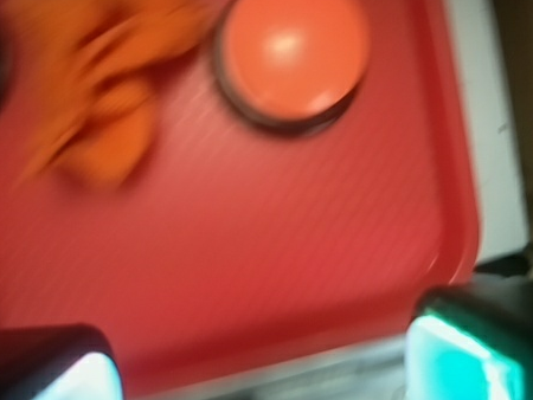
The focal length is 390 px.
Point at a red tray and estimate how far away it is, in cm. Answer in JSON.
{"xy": [255, 249], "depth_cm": 23.1}
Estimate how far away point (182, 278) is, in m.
0.226
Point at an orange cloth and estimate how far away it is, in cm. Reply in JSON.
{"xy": [123, 13], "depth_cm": 16.9}
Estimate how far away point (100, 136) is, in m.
0.173
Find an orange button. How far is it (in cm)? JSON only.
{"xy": [294, 33], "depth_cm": 18.4}
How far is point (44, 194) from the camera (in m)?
0.213
